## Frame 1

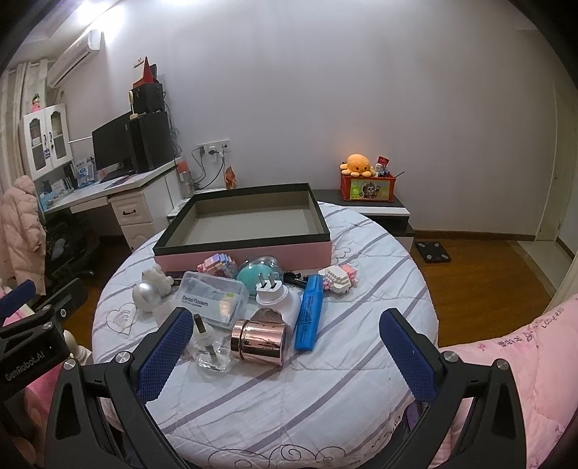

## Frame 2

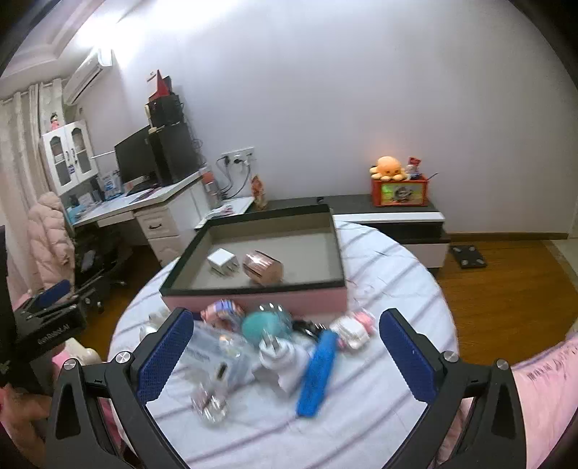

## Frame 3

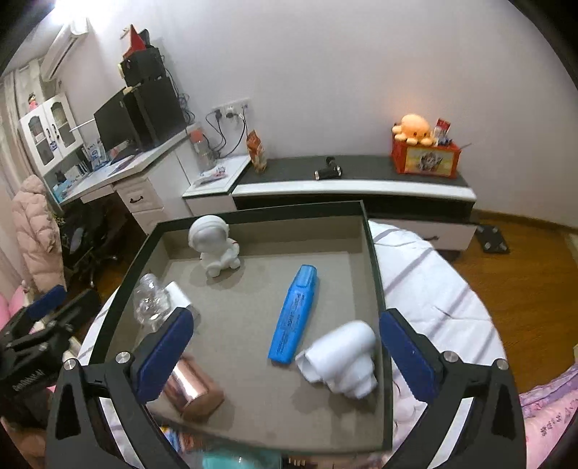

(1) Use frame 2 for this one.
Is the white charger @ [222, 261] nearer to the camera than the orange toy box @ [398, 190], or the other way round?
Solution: The white charger.
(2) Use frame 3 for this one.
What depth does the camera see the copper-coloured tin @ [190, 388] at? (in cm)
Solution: 13.6 cm.
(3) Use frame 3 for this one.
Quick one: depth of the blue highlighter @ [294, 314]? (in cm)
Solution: 19.8 cm.
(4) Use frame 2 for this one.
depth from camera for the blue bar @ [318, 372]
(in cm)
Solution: 20.4 cm.
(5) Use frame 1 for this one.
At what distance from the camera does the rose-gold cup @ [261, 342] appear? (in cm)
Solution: 19.9 cm.
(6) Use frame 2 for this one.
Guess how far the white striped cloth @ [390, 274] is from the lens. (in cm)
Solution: 32.3 cm.
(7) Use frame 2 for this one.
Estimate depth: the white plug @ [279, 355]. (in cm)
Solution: 20.0 cm.
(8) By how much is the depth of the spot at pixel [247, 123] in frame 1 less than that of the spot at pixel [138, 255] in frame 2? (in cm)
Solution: 89.0 cm.
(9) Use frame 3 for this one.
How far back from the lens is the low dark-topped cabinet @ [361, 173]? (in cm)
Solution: 96.0 cm.
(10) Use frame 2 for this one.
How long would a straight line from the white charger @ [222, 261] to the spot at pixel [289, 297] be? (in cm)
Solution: 17.1 cm.
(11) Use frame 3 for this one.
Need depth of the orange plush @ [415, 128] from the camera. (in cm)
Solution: 74.3 cm.
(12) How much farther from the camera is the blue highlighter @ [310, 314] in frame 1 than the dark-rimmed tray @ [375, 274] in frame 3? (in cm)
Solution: 7.3 cm.
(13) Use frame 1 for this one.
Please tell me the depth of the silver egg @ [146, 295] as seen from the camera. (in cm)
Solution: 26.3 cm.
